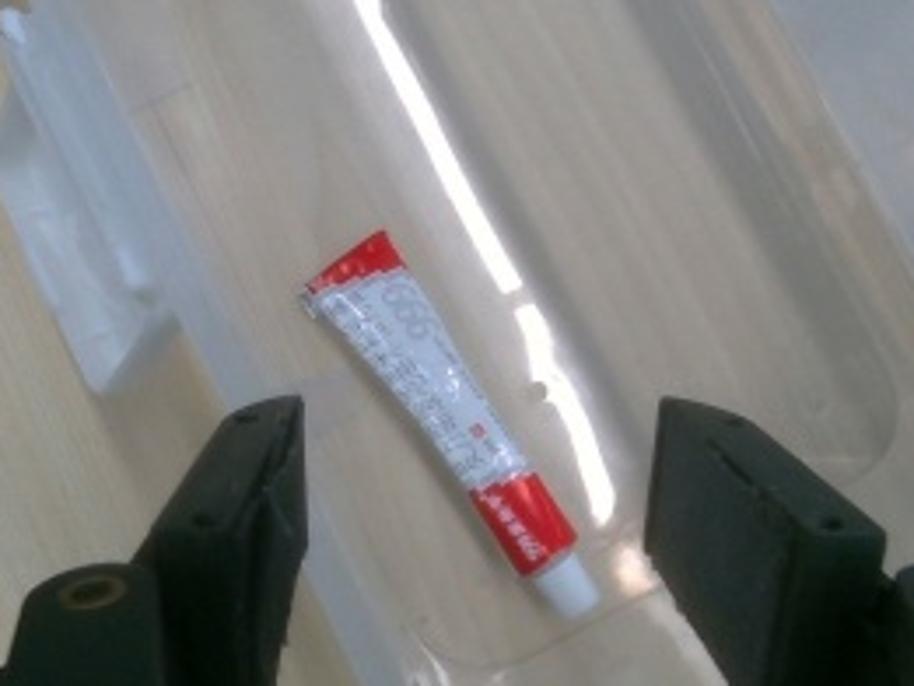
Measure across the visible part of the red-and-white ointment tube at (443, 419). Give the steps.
Physical span: about 13.3 cm
Opposite edges: (340, 260), (573, 618)
Span in pixels = sqrt((573 - 340)^2 + (618 - 260)^2) = 427 px
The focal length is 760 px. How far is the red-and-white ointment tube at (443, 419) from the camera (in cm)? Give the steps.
Distance from the camera = focal length * physical span / span in pixels = 760 * 13.3 / 427 = 23.7 cm
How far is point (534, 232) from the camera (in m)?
0.250
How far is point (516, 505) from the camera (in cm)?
22.4
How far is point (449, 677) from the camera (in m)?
0.237
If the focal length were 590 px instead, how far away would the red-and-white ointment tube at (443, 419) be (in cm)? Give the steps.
Distance from the camera = focal length * physical span / span in pixels = 590 * 13.3 / 427 = 18.4 cm
